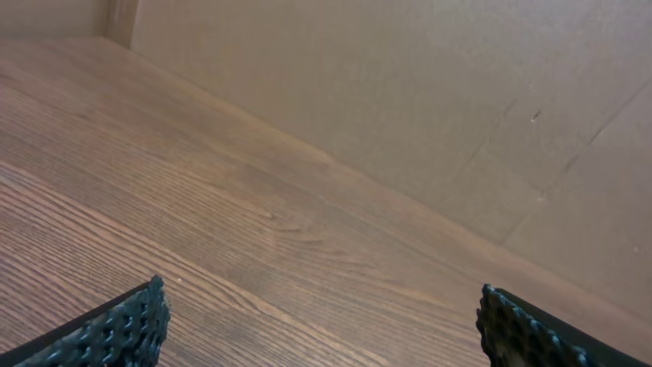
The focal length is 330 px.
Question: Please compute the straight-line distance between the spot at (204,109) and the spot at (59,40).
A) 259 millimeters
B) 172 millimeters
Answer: A

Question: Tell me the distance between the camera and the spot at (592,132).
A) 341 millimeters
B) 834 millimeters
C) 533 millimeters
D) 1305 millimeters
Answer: C

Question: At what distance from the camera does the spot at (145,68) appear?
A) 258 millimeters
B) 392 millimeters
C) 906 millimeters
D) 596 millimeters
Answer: D

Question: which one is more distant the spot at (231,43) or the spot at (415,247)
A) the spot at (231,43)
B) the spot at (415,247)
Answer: A

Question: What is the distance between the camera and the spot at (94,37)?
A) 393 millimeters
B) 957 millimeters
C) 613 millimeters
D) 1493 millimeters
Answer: C

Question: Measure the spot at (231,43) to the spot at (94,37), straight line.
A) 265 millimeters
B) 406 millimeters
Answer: A

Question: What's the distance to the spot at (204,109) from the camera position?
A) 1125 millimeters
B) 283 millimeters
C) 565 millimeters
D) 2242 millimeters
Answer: C

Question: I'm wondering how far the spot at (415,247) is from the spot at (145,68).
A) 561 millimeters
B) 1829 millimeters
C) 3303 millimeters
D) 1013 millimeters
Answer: A

